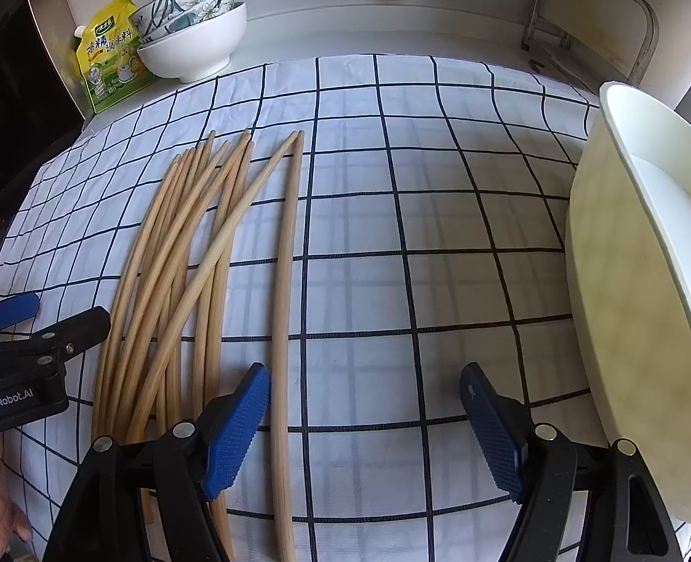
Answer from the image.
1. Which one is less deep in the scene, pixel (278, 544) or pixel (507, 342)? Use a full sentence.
Of the two, pixel (278, 544) and pixel (507, 342), the one nearest the camera is pixel (278, 544).
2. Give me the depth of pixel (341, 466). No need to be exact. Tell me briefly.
The z-distance from the camera to pixel (341, 466) is 0.10 m.
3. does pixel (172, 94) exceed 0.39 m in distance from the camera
no
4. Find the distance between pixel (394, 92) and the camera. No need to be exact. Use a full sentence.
As far as I can tell, pixel (394, 92) is 0.20 m from the camera.
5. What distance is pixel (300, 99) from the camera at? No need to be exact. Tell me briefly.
In camera coordinates, pixel (300, 99) has a depth of 0.21 m.
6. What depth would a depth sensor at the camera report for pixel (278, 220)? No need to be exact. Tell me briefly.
Pixel (278, 220) has a depth from the camera of 0.16 m.
